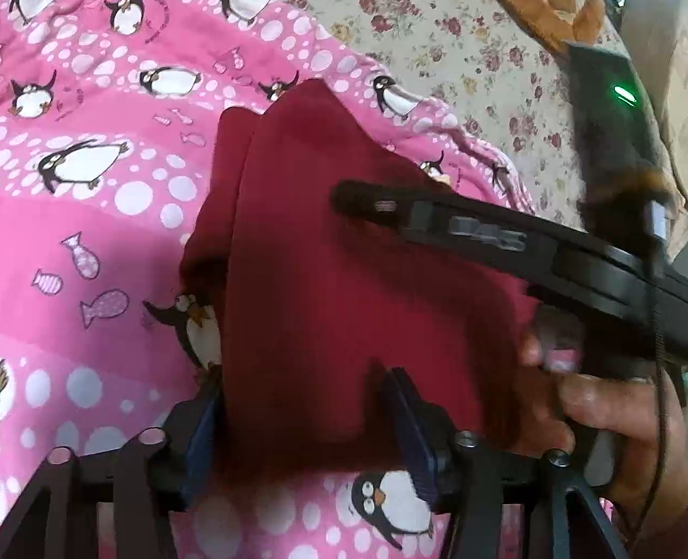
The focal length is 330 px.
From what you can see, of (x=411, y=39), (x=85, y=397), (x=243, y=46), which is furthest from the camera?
(x=411, y=39)

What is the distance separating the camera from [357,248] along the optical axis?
6.23 inches

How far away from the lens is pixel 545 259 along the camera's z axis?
90 mm

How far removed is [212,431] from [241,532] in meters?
0.046

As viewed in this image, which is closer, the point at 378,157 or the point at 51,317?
the point at 51,317

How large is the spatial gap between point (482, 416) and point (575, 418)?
0.052 meters

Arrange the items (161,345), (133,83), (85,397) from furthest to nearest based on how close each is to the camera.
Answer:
1. (133,83)
2. (161,345)
3. (85,397)

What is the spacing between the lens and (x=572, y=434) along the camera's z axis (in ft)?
0.376

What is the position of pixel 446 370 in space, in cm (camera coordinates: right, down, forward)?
(5.2, 4.5, 15.6)

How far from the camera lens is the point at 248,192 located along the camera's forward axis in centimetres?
13.5

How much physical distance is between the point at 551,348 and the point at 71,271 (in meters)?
0.209

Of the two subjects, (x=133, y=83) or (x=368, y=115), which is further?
(x=368, y=115)

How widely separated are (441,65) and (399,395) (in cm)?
39.1

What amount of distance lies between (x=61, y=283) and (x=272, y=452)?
10.5 cm

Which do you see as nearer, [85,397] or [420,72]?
[85,397]

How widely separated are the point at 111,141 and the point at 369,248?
16.3cm

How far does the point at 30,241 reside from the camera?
3.67 inches

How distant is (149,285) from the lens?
122 millimetres

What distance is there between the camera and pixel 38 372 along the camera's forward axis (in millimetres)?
73

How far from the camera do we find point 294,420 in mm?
108

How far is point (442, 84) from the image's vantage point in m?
0.344

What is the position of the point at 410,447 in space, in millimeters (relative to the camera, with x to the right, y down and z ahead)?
(21, 48, 87)

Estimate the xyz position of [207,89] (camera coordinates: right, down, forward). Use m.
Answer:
(-0.115, -0.172, 0.242)
